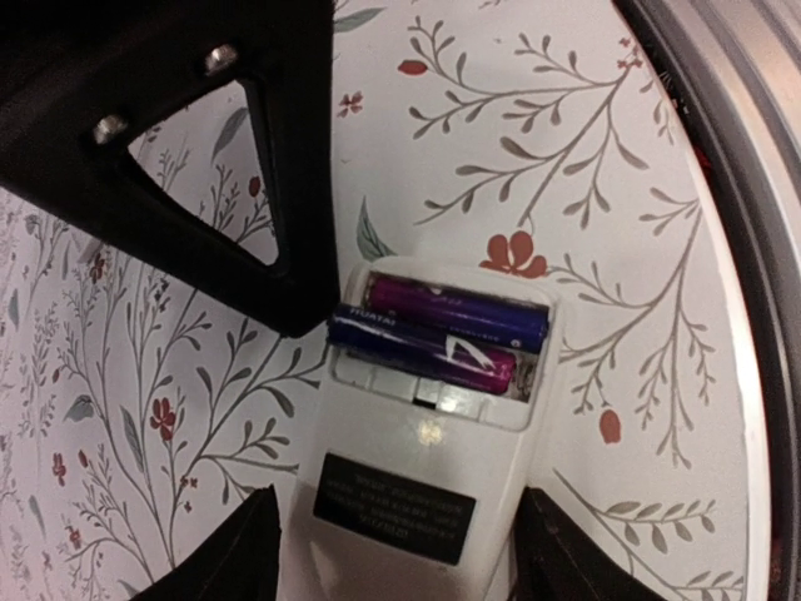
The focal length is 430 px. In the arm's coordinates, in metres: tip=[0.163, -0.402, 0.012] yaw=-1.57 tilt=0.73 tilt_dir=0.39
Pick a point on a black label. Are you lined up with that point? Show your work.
Black label: at (407, 513)
Spot straight below the gripper: (398, 510)
Error right in the picture ≈ 0.004 m
Error up in the picture ≈ 0.002 m
Picture right, in the arm's axes = (cos(yaw), sin(yaw)) = (cos(-1.57), sin(-1.57)) = (0.001, -1.000)
Picture up, in the arm's axes = (-sin(yaw), cos(yaw)) = (1.000, 0.001)
Move = error right · picture right + error up · picture up = 0.004 · (0.001, -1.000) + 0.002 · (1.000, 0.001) = (0.002, -0.004) m
Target = tip + move = (0.163, -0.402) + (0.002, -0.004) = (0.165, -0.406) m
Distance to move = √(0.002² + (-0.004)²) = 0.004 m
Lined up (within 0.02 m)? 0.004 < 0.02, so yes
